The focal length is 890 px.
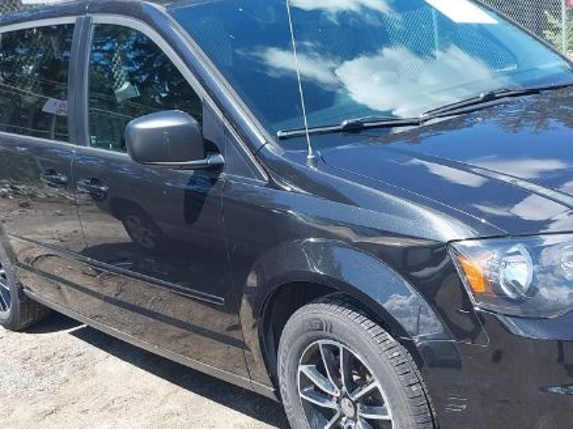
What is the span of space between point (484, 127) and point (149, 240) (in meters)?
1.49

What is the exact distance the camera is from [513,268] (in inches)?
102

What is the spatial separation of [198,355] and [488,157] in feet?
5.20

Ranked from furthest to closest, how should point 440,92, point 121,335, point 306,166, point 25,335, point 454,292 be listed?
1. point 25,335
2. point 121,335
3. point 440,92
4. point 306,166
5. point 454,292

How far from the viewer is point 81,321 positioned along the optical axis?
4824 mm

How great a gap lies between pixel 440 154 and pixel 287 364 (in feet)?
3.14

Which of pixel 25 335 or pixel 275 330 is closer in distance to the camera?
pixel 275 330

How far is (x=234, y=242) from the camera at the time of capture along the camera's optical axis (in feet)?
11.1

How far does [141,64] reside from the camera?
3913mm

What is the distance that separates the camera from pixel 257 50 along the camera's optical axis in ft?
12.2

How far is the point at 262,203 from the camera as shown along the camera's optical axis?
10.6ft

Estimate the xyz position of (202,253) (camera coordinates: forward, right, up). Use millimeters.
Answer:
(3551, -333, -155)

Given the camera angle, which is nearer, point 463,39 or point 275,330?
point 275,330

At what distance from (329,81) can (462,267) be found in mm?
1247

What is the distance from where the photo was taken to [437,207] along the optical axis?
8.97 feet

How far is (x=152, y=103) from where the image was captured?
382 cm

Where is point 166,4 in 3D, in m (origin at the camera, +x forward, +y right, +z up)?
(3.95, -0.51, 0.90)

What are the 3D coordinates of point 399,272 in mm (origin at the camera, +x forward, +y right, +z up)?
(2781, 357, -183)

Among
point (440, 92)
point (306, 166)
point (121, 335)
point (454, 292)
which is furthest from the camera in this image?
point (121, 335)

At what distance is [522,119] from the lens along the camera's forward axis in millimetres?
3380

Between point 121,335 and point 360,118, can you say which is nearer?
point 360,118

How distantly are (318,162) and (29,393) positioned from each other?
98.5 inches

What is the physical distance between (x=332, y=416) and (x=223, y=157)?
41.7 inches
